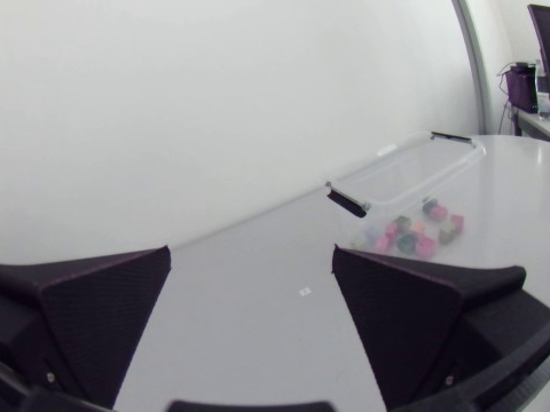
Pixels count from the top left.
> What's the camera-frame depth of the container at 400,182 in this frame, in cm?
Close to 51.3 cm.
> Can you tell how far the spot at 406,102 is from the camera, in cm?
86.4 cm.
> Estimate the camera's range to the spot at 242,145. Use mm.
It's 717 mm away.
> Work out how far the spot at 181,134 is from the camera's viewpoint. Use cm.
I'd say 65.1 cm.
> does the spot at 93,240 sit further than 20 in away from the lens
yes
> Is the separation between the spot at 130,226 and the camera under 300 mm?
no
